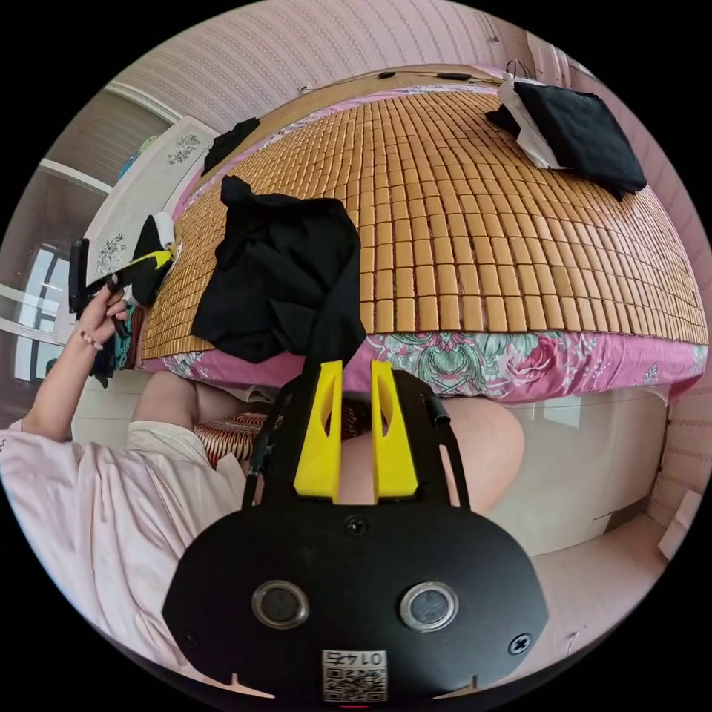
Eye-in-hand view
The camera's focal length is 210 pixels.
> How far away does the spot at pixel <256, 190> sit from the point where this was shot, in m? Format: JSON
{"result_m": 0.556}
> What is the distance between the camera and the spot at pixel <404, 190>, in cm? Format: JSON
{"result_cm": 32.7}
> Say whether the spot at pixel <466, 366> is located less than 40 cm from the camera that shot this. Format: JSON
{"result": true}
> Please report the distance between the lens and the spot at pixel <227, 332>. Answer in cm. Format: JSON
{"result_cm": 41.9}
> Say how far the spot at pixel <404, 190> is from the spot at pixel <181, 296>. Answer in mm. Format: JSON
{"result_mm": 833}
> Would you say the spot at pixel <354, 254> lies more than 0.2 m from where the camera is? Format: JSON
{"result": true}
